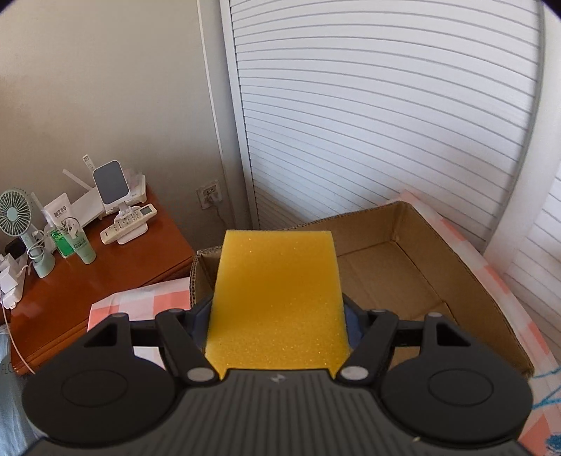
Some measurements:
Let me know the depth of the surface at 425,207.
38.6 cm
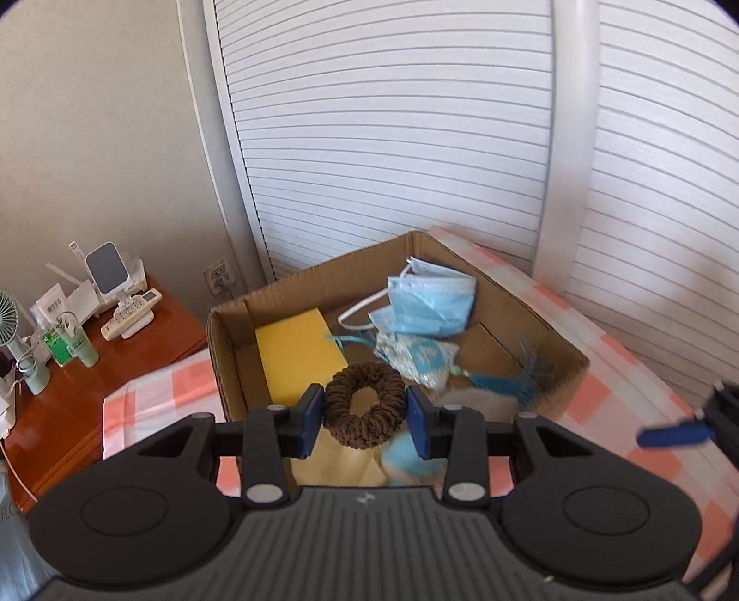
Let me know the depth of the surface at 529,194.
40.2 cm
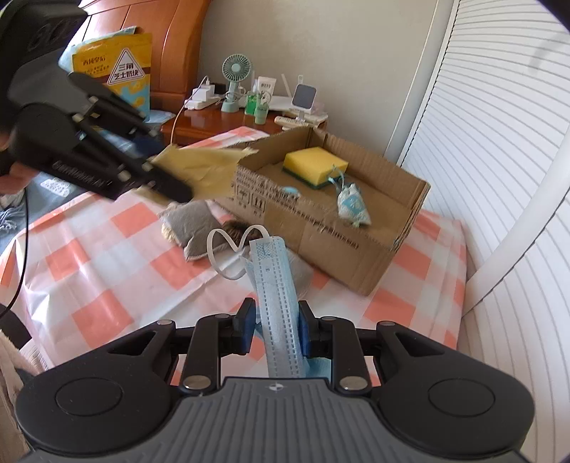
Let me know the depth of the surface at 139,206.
34.1 cm
